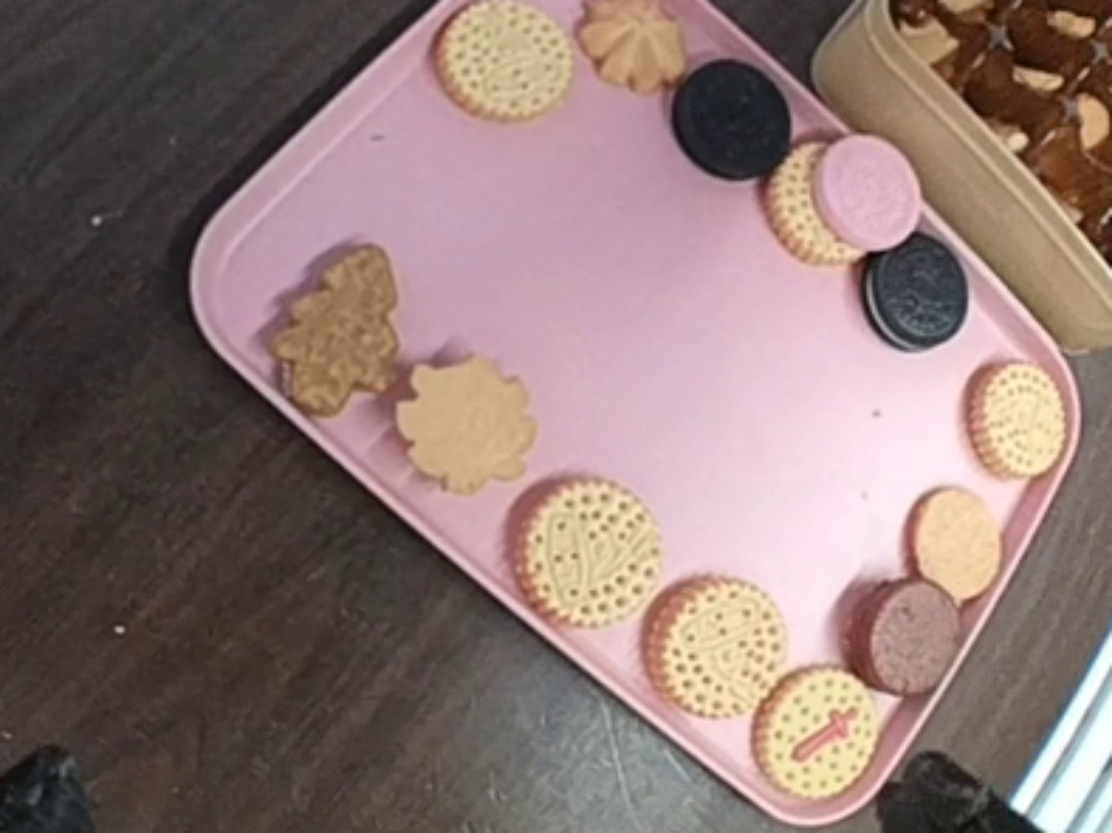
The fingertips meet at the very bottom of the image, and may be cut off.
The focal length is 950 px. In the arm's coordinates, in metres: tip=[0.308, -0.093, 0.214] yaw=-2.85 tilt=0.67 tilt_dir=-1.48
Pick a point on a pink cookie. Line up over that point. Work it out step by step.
Pink cookie: pixel (865, 187)
Where the gripper would land: (388, 643)
Offset right in the picture ≈ 0.171 m
Offset up in the picture ≈ 0.160 m
Picture right, in the arm's axes = (cos(yaw), sin(yaw)) = (cos(-2.85), sin(-2.85)) = (-0.958, -0.287)
Picture up, in the arm's axes = (-sin(yaw), cos(yaw)) = (0.287, -0.958)
Move = offset right × picture right + offset up × picture up = 0.171 × (-0.958, -0.287) + 0.160 × (0.287, -0.958) = (-0.118, -0.202) m
New position = tip + move = (0.308, -0.093) + (-0.118, -0.202) = (0.190, -0.295) m
Length of the move = √((-0.118)² + (-0.202)²) = 0.234 m
Lined up before moving (within 0.02 m)? 0.234 ≥ 0.02, so no
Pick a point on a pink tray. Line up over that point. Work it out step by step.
Pink tray: pixel (709, 371)
Where the gripper would land: (388, 643)
Offset right in the picture ≈ 0.110 m
Offset up in the picture ≈ 0.092 m
Picture right, in the arm's axes = (cos(yaw), sin(yaw)) = (cos(-2.85), sin(-2.85)) = (-0.958, -0.287)
Picture up, in the arm's axes = (-sin(yaw), cos(yaw)) = (0.287, -0.958)
Move = offset right × picture right + offset up × picture up = 0.110 × (-0.958, -0.287) + 0.092 × (0.287, -0.958) = (-0.079, -0.120) m
New position = tip + move = (0.308, -0.093) + (-0.079, -0.120) = (0.229, -0.213) m
Length of the move = √((-0.079)² + (-0.120)²) = 0.144 m
Lined up before moving (within 0.02 m)? 0.144 ≥ 0.02, so no
